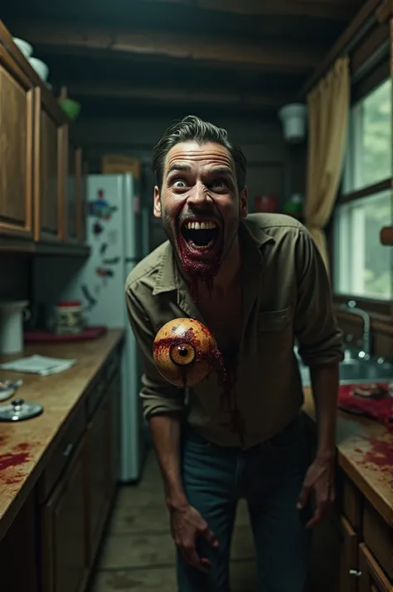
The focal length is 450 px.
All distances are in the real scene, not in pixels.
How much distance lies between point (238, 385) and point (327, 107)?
1.20 m

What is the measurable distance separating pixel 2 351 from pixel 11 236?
2.14 feet

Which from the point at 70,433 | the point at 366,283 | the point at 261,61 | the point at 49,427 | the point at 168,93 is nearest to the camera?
the point at 168,93

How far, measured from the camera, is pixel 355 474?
0.80 m

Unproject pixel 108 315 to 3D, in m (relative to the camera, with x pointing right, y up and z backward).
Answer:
(-0.44, -0.10, -2.23)

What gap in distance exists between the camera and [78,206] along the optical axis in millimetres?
2160

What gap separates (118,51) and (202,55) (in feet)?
0.95

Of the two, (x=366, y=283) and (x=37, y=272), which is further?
(x=37, y=272)

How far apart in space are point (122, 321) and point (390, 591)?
174cm

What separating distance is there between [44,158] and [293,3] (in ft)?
3.55

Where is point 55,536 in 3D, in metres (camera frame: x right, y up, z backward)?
(-0.32, -0.55, -1.02)

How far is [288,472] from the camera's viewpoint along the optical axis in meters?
0.88

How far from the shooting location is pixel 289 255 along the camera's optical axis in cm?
73

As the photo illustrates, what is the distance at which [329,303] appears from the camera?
0.80 meters

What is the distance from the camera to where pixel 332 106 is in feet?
5.03

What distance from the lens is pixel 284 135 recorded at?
89cm

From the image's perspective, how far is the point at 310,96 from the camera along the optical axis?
40.7 inches

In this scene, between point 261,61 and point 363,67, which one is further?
point 363,67

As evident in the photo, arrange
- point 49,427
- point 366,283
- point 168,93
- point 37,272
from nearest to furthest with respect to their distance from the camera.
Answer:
1. point 168,93
2. point 49,427
3. point 366,283
4. point 37,272

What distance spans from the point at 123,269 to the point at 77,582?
1.32 metres

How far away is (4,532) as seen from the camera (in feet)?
2.10

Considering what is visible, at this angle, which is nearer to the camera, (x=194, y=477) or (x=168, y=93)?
(x=168, y=93)

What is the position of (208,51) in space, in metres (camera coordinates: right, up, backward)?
(0.02, 0.48, -0.87)
